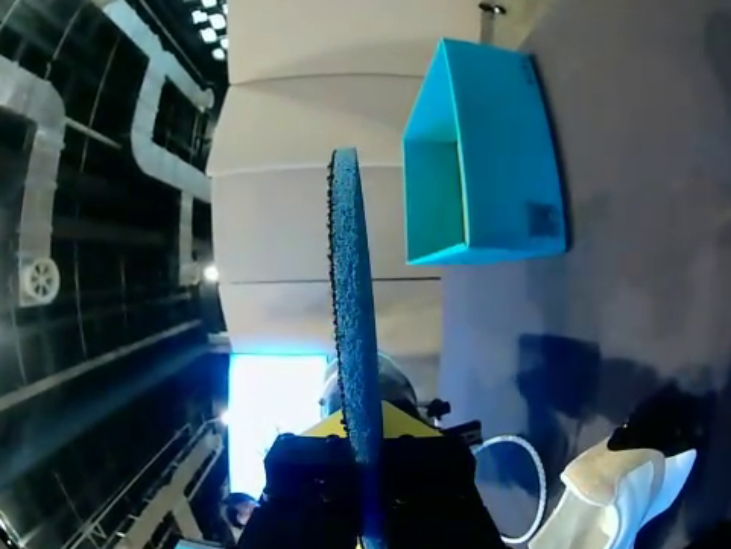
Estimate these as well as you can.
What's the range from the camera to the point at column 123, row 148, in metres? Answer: 3.068
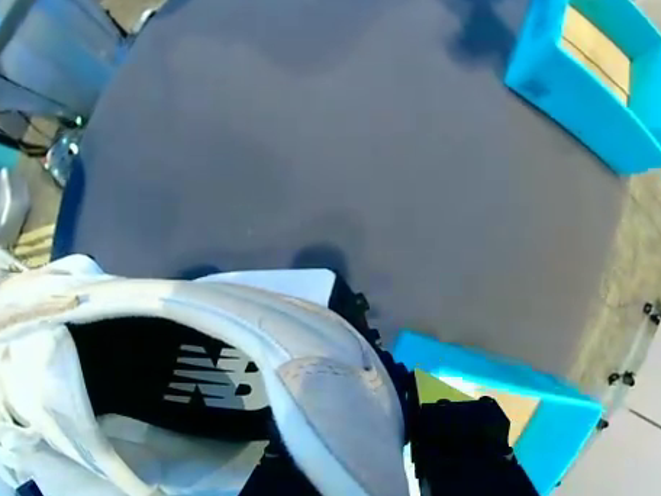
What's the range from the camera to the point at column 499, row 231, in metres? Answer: 0.384
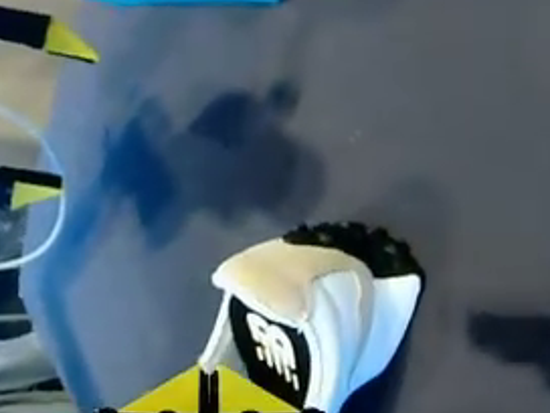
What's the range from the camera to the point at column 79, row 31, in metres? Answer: 0.701
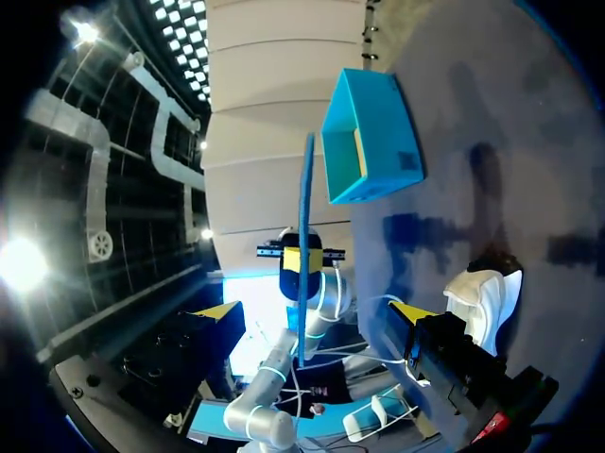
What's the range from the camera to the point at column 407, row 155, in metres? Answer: 0.368
